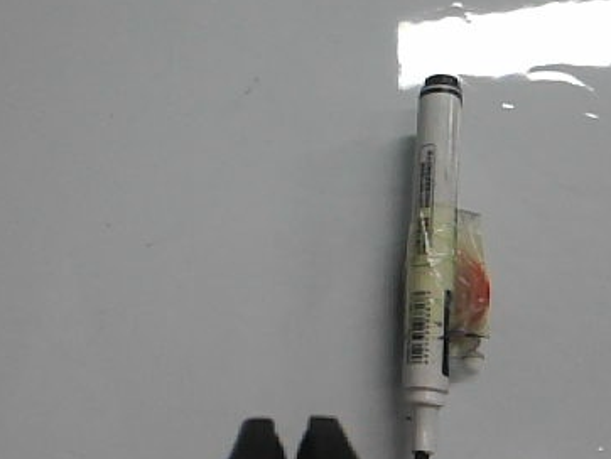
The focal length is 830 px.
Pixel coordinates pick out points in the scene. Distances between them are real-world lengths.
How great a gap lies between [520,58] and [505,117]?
0.025 m

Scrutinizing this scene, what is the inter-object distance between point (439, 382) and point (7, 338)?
0.150 m

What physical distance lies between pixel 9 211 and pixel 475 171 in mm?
172

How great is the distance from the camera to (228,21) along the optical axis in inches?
12.98

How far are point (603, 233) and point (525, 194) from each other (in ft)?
0.097

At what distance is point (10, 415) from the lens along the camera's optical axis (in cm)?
28.2

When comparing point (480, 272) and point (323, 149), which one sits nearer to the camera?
point (480, 272)

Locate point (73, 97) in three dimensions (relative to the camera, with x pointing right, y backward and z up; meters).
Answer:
(-0.090, -0.322, 0.051)

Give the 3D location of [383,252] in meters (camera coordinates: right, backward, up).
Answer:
(0.028, -0.297, -0.008)

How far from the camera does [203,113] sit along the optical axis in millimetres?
317

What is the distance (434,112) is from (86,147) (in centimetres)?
13.0

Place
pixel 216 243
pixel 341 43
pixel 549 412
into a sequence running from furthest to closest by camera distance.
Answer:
1. pixel 341 43
2. pixel 216 243
3. pixel 549 412

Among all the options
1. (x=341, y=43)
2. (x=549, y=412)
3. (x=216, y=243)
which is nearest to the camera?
(x=549, y=412)

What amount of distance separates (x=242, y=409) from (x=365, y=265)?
0.066 m

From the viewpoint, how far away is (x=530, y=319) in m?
0.288

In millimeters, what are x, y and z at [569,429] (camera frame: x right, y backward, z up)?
(87, -276, -66)

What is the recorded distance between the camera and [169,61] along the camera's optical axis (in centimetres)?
32.5

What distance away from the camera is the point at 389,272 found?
0.967ft

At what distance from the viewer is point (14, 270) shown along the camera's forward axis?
299 mm

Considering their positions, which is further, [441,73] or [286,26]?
[286,26]

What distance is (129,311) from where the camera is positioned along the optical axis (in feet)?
0.961

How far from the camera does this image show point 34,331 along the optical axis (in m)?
0.291
